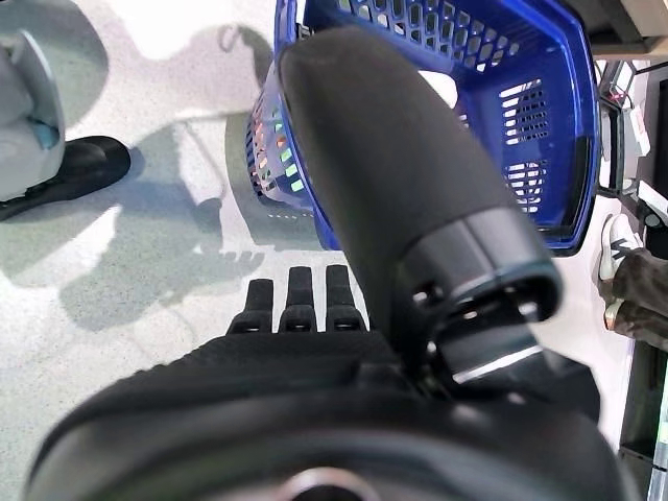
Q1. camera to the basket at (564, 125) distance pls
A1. 46.0 centimetres

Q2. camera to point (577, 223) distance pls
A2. 41.8 centimetres

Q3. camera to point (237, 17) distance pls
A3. 51.4 centimetres

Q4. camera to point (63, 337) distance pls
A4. 42.6 centimetres

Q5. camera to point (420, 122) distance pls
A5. 6.5 centimetres

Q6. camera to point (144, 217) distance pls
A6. 46.6 centimetres

